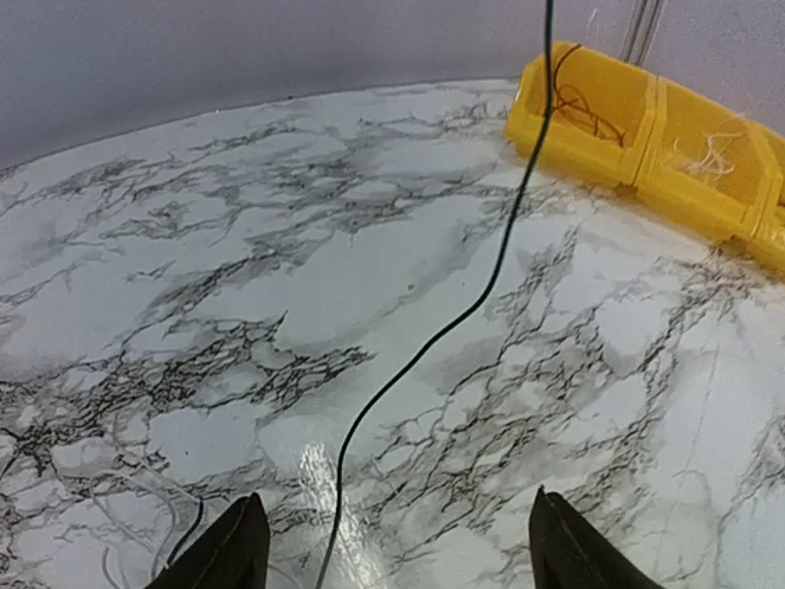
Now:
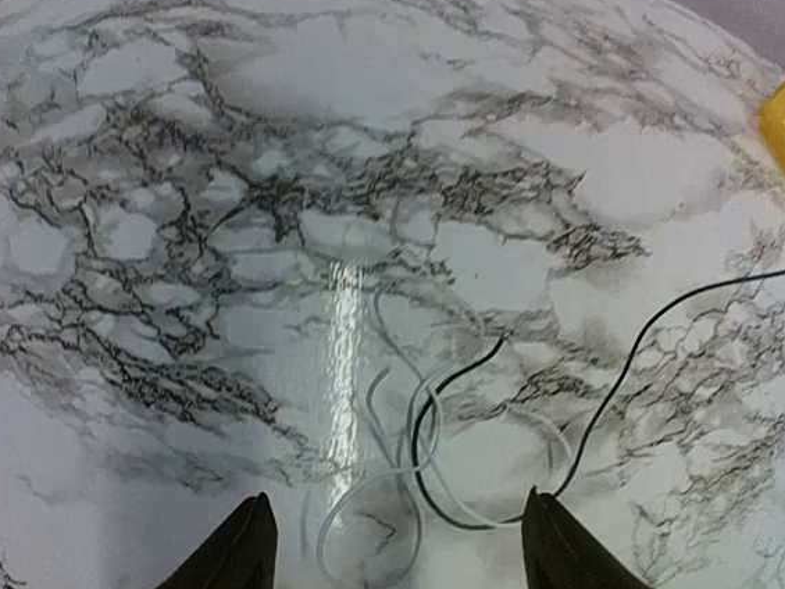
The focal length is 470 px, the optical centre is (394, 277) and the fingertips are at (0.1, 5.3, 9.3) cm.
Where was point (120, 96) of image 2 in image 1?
out of view
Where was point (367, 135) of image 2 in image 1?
[90, 368]
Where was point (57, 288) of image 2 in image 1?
out of view
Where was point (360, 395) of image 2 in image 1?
[114, 576]
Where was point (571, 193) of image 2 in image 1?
[272, 340]
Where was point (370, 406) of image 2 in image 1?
[123, 584]
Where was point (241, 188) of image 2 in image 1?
[12, 443]
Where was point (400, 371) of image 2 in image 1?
[138, 551]
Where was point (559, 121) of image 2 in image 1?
[255, 277]
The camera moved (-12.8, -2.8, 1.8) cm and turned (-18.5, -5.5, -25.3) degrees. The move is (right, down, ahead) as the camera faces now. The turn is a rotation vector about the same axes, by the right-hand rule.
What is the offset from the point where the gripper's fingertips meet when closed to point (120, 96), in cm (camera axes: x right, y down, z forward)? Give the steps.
Same point in image 1: out of view, so can't triangulate
Estimated depth: about 19.1 cm
Right of the camera: about -13.4 cm
Down from the camera: about -8.8 cm
Offset = (right, down, depth) - fingertips = (-13.4, -8.8, 19.1) - (0.1, 5.3, 9.3) = (-13.5, -14.1, 9.8) cm
Would the fingertips close on that exact spot? no
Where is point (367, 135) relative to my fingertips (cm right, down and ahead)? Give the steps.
Same point in image 1: (90, 368)
Lens distortion: too large to triangulate
Estimated depth: about 21.4 cm
Right of the camera: about -1.3 cm
Down from the camera: about -6.7 cm
Offset = (right, down, depth) - fingertips = (-1.3, -6.7, 21.4) - (0.1, 5.3, 9.3) = (-1.4, -12.0, 12.1) cm
Would the fingertips close on that exact spot? no
